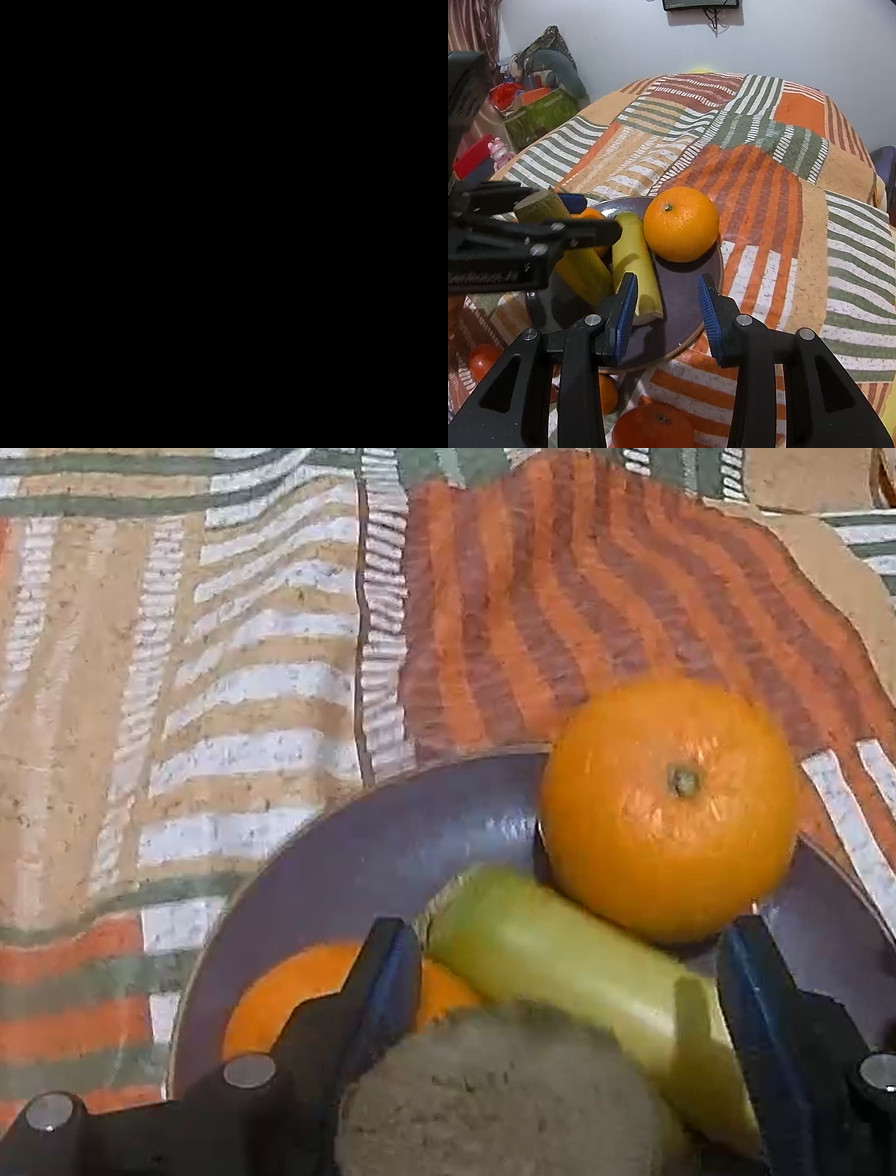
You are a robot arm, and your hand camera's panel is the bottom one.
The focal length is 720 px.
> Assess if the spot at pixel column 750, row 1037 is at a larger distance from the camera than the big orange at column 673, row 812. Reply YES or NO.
NO.
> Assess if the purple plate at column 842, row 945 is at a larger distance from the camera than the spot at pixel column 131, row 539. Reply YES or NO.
NO.
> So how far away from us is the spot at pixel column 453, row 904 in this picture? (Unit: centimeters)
It's about 16.6 centimeters away.
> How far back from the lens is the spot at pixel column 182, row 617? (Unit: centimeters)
I'd estimate 26.2 centimeters.
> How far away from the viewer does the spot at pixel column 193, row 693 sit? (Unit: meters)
0.228 meters or so.
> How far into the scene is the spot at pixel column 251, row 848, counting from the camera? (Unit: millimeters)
197 millimeters from the camera.
